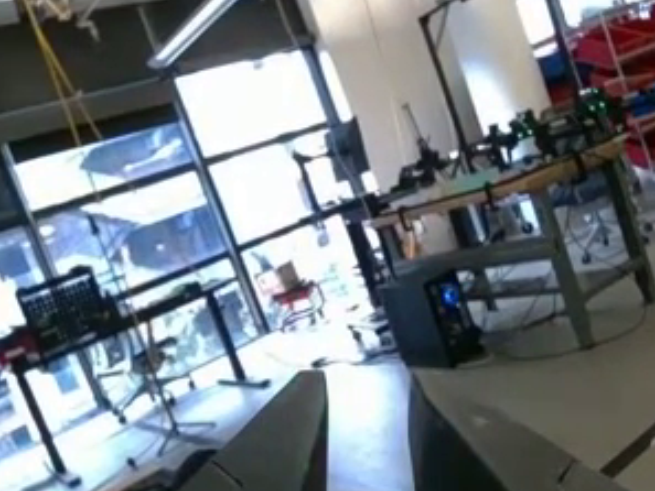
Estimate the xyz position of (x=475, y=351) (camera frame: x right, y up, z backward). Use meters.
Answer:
(0.771, -0.559, -3.782)

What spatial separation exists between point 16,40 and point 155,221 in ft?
5.171

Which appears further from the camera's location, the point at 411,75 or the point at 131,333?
the point at 411,75

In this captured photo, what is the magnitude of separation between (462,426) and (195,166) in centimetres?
553.6

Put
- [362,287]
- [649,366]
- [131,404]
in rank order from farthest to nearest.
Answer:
[362,287] > [131,404] > [649,366]

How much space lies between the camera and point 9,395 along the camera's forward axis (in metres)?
4.406

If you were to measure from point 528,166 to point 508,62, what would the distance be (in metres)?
2.154

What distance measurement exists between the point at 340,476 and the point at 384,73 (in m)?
3.715

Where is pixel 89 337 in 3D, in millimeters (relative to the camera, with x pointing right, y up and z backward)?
(-1450, -563, -4320)

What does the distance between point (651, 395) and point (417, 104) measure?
3675 millimetres

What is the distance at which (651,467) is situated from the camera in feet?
6.935

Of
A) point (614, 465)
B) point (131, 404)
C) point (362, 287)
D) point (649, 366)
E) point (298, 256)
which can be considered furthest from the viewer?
point (298, 256)

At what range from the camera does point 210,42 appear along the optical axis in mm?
5684

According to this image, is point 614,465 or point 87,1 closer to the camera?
point 614,465

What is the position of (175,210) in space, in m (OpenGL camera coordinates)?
(-1.140, 0.258, -5.385)

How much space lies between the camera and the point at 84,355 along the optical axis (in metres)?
4.659

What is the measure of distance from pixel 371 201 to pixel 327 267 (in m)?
1.294

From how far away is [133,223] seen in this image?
524.0cm

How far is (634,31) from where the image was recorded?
4.665 meters

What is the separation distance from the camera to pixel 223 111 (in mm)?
5613

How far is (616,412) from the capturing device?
8.375 ft

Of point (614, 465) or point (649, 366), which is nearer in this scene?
point (614, 465)

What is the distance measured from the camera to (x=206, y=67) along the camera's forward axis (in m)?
5.639
